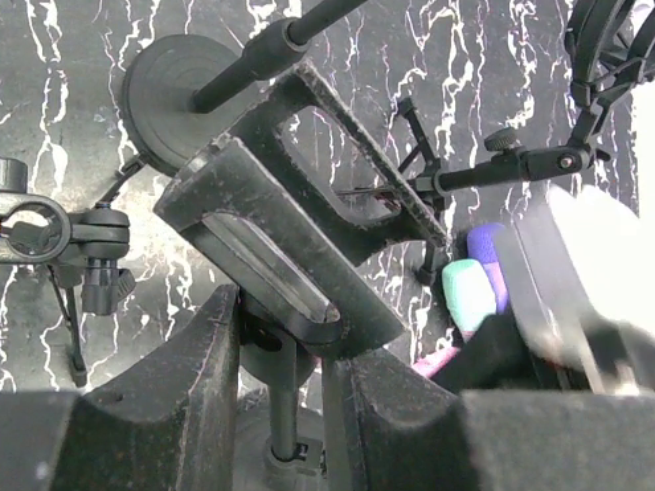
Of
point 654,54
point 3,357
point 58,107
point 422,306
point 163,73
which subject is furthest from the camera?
point 422,306

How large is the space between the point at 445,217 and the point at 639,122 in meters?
0.440

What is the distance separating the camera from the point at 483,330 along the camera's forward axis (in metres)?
0.205

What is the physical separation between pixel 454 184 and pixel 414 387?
0.335 meters

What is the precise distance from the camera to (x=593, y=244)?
0.466 ft

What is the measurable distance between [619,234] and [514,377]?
0.067m

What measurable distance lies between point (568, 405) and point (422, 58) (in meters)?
0.541

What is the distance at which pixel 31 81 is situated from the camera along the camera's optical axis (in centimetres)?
32.4

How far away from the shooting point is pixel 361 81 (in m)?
0.485

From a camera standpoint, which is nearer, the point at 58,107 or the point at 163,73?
the point at 58,107

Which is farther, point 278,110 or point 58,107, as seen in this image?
point 58,107

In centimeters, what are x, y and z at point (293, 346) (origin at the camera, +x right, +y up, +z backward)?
(-0.9, -2.5, -13.0)

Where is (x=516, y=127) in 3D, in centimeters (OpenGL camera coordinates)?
(21.8, 13.6, -61.3)

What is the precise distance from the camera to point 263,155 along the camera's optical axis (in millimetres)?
97

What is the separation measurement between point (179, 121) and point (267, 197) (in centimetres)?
30.2

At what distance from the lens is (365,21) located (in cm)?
49.0

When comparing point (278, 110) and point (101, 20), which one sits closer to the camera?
point (278, 110)

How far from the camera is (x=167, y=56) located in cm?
36.3

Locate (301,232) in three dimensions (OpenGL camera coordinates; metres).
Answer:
(-0.005, 0.002, -0.093)

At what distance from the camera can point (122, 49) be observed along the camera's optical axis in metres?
0.359

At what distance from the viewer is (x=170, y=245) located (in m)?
0.374

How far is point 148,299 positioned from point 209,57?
0.186 m

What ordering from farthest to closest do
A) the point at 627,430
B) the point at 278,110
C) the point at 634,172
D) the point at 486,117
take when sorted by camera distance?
the point at 634,172 > the point at 486,117 > the point at 278,110 > the point at 627,430
